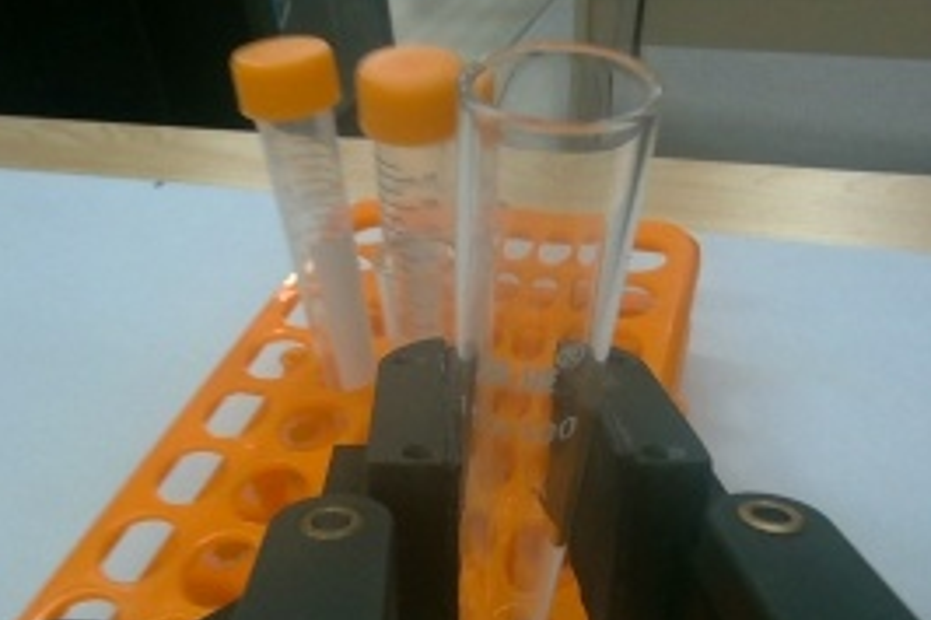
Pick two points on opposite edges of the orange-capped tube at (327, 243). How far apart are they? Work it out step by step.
Actual size ≈ 8.6 cm
Edges: (276, 40), (363, 387)
Apparent size = sqrt((363 - 276)^2 + (387 - 40)^2) = 358 px
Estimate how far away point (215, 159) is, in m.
0.471
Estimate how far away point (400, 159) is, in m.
0.151
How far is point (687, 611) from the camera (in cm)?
8.0
